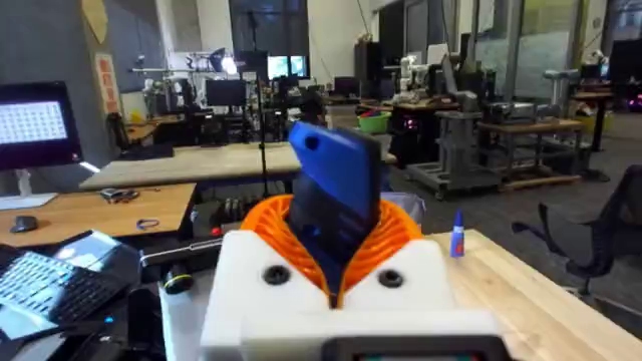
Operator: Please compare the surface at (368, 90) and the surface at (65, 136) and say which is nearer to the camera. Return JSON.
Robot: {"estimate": "surface at (65, 136)"}
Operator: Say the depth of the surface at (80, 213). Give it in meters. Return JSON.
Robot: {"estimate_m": 1.46}
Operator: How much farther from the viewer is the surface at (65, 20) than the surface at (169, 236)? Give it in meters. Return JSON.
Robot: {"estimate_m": 1.07}
